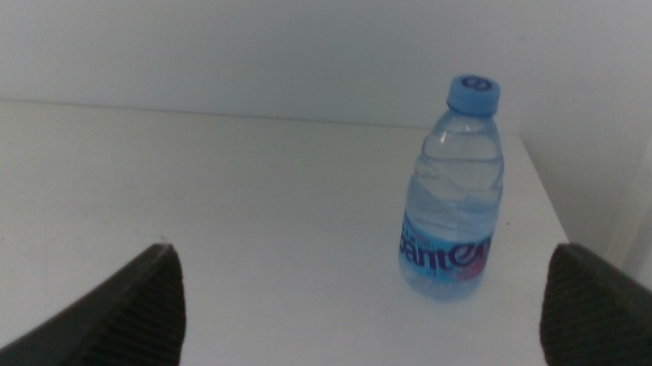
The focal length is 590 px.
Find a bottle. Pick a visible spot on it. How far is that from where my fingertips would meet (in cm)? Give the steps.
Where the fingertips would meet: at (366, 286), depth ≈ 11.9 cm
Bottle: at (454, 198), depth ≈ 37.8 cm
Forward = object depth - fingertip depth = 37.8 - 11.9 = 25.9 cm
Right of the fingertips ≈ 7.1 cm
Down from the fingertips ≈ 1.3 cm
Total distance = √(forward² + right² + down²) = √(25.9² + 7.1² + 1.3²) = 26.9 cm
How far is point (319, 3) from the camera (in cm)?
57.9
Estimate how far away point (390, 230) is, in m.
0.49
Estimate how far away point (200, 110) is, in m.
0.65
